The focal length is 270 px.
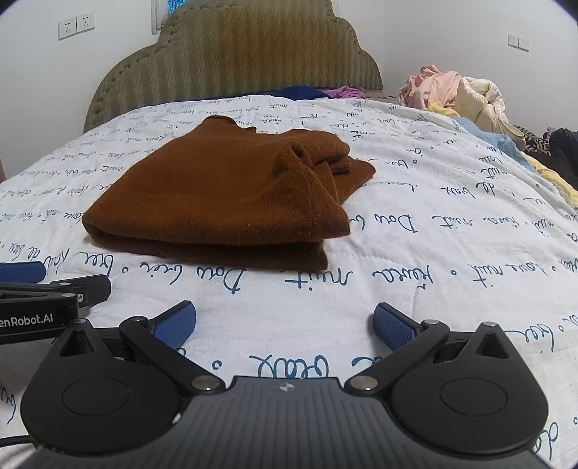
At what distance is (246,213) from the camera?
16.7 centimetres

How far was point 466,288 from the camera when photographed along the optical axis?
14.9cm

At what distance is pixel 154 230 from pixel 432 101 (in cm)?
93.5

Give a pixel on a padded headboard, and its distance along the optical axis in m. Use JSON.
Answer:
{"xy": [245, 54], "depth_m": 1.146}

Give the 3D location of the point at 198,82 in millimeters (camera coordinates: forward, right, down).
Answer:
(1079, -418, -763)

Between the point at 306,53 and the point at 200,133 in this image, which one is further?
the point at 306,53

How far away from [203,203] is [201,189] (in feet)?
0.069

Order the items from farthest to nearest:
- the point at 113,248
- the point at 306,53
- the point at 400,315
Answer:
the point at 306,53 → the point at 113,248 → the point at 400,315

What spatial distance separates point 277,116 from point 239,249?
444mm

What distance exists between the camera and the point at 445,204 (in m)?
0.236

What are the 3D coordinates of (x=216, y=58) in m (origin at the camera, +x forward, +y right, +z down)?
(1.066, -0.341, -0.892)

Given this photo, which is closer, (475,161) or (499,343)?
(499,343)

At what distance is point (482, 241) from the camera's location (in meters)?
0.186

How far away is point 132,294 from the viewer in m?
0.155

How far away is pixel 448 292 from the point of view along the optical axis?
14.9 cm

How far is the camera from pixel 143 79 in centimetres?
90.6

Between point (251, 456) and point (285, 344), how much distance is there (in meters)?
0.092

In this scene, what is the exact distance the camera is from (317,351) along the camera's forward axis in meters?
0.122
